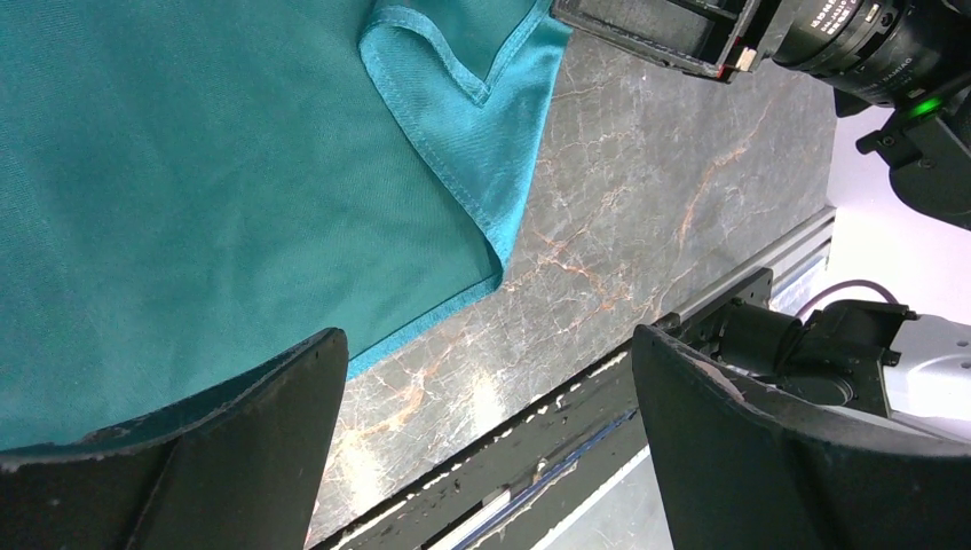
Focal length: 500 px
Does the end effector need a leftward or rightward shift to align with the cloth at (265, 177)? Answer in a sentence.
To bring the tool in line with the cloth at (265, 177), nudge it left.
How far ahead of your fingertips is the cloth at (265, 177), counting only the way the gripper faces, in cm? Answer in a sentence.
The forward distance from the fingertips along the tool axis to the cloth at (265, 177) is 7.2 centimeters.
